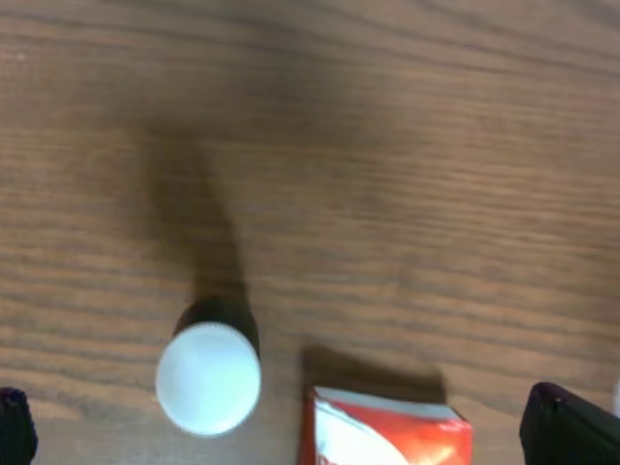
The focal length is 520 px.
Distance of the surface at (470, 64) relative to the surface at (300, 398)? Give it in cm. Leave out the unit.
21
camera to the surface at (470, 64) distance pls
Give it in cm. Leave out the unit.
30
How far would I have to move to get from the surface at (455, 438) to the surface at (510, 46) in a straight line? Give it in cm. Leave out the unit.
22
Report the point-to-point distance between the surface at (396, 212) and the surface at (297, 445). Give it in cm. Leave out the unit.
13
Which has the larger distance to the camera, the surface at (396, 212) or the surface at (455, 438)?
surface at (396, 212)
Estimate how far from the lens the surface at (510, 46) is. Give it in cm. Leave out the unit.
31
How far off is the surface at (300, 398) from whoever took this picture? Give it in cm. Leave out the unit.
25
